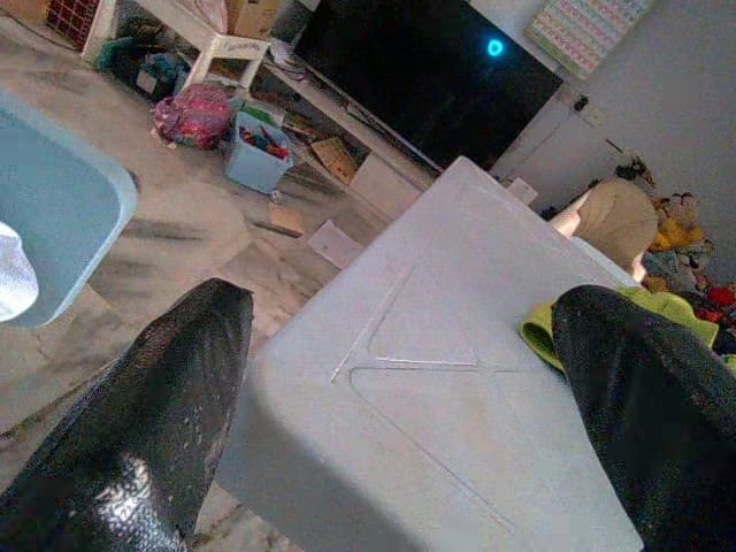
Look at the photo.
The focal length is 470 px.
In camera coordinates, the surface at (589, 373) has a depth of 8.8 centimetres.
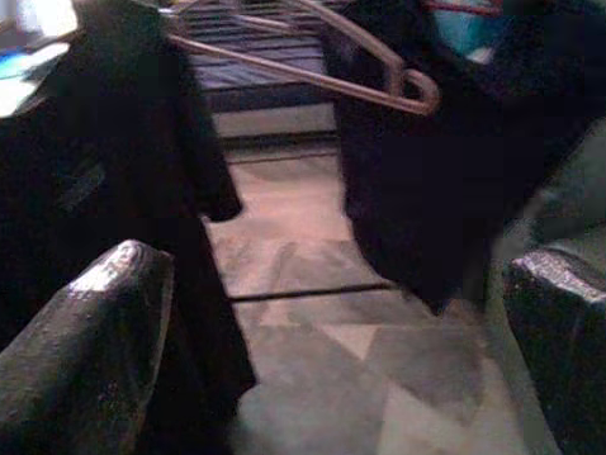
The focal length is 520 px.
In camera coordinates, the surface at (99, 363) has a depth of 6.8 centimetres.
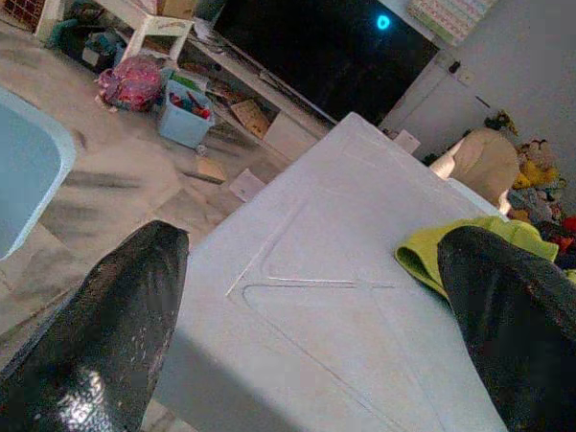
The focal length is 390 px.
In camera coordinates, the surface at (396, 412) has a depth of 17.8 centimetres.
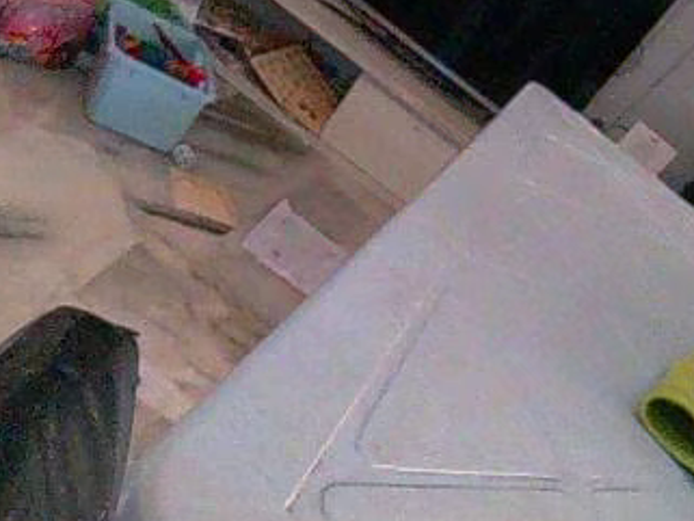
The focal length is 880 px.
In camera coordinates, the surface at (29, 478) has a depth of 7.0 centimetres.
